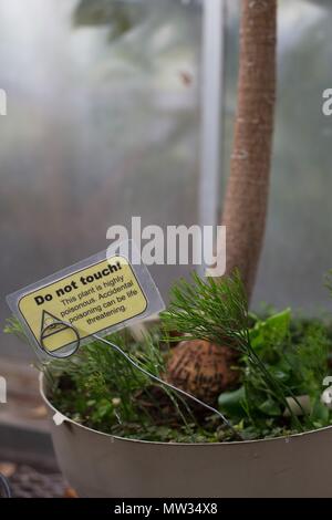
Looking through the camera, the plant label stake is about 76 cm away.
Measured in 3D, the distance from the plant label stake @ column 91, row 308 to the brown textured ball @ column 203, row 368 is 16 cm.
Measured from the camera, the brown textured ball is 88 cm away.
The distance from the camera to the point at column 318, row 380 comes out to 86 cm.
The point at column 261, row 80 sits 87 cm from the camera.
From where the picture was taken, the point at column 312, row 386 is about 85 cm away.
